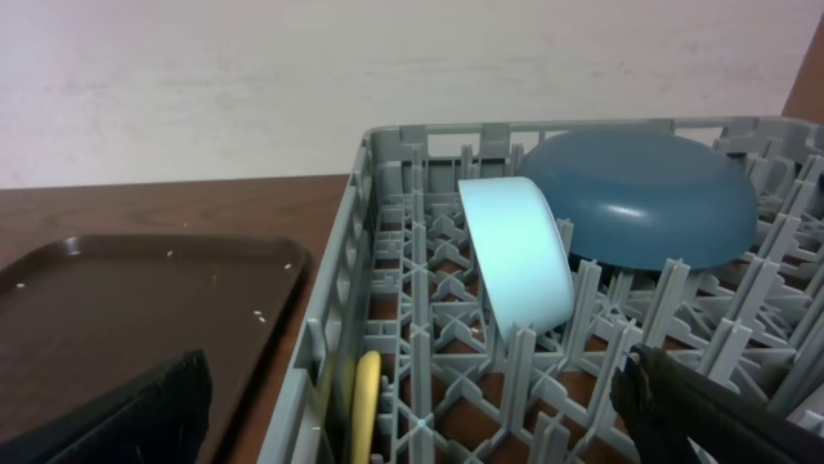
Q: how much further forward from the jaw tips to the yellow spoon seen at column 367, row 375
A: 131 millimeters
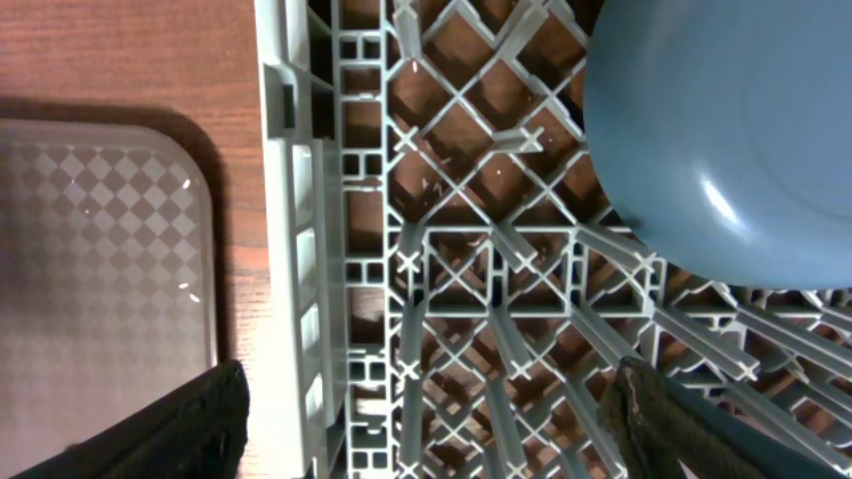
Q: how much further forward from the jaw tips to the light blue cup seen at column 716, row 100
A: 99 millimeters
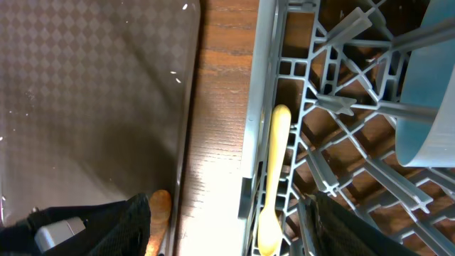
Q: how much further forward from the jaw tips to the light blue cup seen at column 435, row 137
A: 23 millimeters
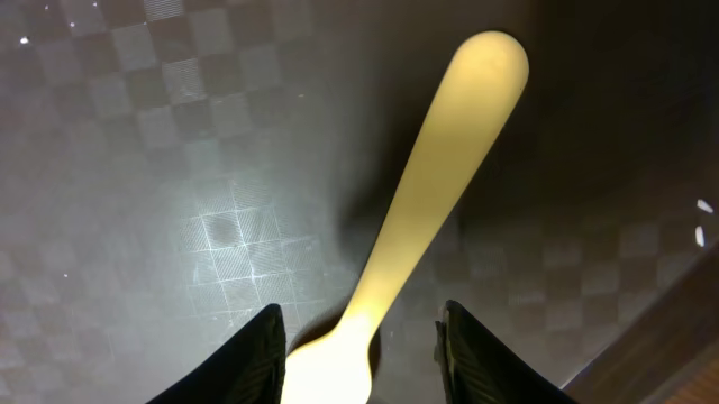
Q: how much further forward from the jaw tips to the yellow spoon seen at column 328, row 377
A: 25 millimeters
